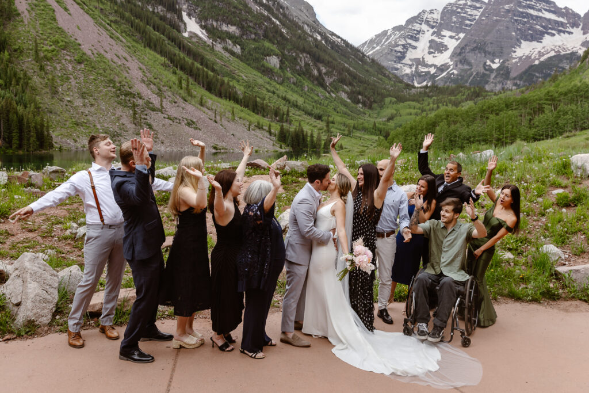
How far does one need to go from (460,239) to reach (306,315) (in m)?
2.54

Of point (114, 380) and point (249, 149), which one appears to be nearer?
point (114, 380)

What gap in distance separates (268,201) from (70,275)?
3.67 m

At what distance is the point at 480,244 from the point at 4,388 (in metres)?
6.19

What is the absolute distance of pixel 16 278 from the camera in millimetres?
5230

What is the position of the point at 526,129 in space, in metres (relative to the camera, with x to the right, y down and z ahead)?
(29.58, -8.50, 46.00)

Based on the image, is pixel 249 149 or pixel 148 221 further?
pixel 249 149

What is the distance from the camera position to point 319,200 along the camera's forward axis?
5078 mm

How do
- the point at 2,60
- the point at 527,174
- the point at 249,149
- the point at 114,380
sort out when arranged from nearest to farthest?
1. the point at 114,380
2. the point at 249,149
3. the point at 527,174
4. the point at 2,60

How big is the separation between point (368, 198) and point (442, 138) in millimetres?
47688

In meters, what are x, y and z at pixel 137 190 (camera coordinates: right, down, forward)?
(-1.69, -0.07, 3.89)

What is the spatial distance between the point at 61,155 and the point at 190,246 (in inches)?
2217

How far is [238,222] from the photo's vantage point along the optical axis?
4.39 metres

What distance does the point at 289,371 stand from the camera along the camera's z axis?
162 inches

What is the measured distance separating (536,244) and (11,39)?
9828 centimetres

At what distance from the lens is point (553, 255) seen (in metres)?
7.48

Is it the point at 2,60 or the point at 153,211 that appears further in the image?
the point at 2,60

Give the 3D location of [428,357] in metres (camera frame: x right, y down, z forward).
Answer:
(1.70, 2.03, 4.56)

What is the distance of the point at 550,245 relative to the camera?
7789 millimetres

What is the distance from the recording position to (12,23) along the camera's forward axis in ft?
255

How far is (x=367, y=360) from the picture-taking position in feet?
14.5

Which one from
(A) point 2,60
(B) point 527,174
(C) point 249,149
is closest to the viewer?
(C) point 249,149

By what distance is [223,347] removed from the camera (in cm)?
449
